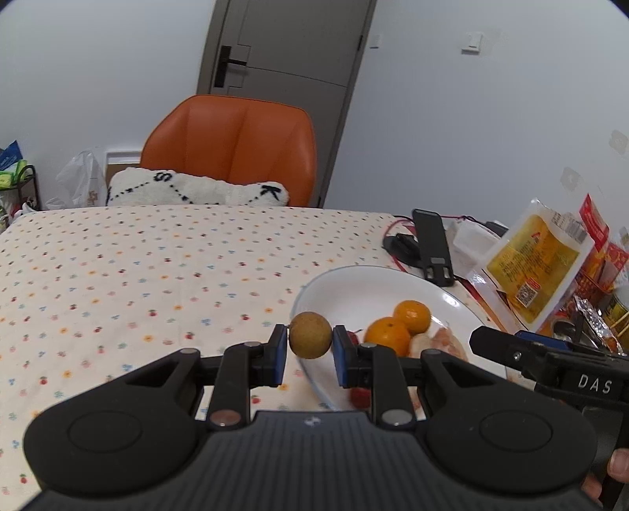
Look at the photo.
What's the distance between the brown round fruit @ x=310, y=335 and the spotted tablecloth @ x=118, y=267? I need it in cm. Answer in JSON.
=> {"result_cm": 25.4}
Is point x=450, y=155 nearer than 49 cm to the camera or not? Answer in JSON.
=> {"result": false}
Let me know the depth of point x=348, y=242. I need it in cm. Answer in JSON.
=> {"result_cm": 43.1}
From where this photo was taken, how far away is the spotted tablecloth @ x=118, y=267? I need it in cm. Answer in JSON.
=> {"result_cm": 27.5}
